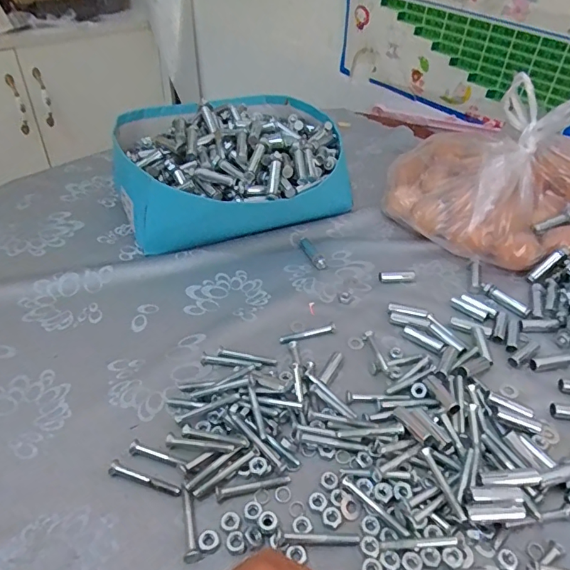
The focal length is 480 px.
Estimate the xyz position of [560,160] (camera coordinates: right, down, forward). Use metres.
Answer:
(0.318, -0.144, 0.548)

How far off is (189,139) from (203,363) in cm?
26.9

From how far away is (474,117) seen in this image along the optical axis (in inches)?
31.50

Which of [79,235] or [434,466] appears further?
[79,235]

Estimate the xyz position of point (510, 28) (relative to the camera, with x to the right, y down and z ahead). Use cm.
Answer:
(33.0, -37.5, 69.6)

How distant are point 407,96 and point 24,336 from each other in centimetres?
74.6

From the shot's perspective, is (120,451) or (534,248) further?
(534,248)

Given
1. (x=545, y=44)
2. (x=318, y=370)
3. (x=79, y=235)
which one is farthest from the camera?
(x=545, y=44)

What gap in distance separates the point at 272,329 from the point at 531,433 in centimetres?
24.1

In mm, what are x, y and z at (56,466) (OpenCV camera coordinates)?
(-172, 136, 357)

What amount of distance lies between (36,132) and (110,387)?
1.04 m

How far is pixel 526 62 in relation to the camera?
701 millimetres

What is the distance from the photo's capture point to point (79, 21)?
1163 mm

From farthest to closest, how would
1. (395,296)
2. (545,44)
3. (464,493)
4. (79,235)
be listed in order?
(545,44) > (79,235) > (395,296) > (464,493)

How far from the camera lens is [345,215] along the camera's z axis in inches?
24.51

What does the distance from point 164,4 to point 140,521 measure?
49.44 inches

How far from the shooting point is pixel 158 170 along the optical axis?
53.6 centimetres

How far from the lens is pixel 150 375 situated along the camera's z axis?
42.2 cm

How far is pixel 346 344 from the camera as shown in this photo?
18.05 inches

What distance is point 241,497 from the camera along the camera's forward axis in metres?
0.34

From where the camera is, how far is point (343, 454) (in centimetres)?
37.1

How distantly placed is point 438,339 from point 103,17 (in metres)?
1.20

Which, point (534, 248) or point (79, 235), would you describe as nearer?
point (534, 248)
